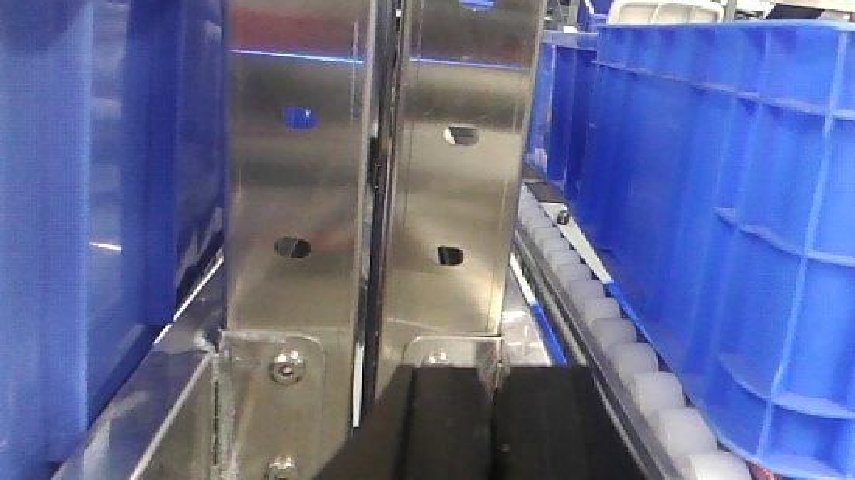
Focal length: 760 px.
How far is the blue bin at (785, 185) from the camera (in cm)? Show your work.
True size ~ 16.1 cm
Opposite edges: (785, 22), (785, 474)
Size in the image = 474 - 22 = 452 px
Depth = focal length * true size / size in the image = 760 * 16.1 / 452 = 27.1 cm
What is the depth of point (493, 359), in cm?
31.7
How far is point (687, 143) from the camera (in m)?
0.382
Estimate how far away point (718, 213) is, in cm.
32.6
